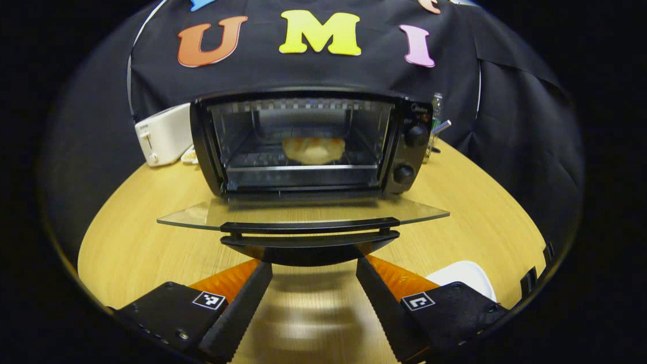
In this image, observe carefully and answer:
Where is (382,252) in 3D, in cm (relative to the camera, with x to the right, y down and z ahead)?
(7.5, 10.1, 20.8)

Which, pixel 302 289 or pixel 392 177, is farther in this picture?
pixel 392 177

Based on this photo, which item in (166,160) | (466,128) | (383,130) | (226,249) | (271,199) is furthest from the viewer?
(466,128)

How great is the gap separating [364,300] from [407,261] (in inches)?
3.13

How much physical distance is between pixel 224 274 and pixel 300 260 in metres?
0.056

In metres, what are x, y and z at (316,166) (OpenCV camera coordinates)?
(-0.010, -0.027, 0.266)

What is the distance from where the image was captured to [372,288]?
0.099 m

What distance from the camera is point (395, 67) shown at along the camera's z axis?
22.04 inches

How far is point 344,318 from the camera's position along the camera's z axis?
0.135m

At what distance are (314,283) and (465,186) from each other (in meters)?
0.390

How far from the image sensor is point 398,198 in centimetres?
30.0

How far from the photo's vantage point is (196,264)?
0.566 ft

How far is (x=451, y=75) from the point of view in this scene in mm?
533

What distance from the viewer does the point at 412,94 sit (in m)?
0.622

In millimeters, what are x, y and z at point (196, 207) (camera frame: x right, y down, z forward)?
(-220, 50, 260)

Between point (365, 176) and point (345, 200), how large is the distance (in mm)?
55

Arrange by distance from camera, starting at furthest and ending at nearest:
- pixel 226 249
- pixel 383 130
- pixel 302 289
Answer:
pixel 383 130
pixel 226 249
pixel 302 289

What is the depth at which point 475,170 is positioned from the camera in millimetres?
395

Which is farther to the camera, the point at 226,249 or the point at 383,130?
the point at 383,130

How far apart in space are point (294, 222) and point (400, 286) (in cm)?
18.9

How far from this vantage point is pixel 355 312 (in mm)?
140

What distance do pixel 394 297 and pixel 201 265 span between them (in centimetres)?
22.5
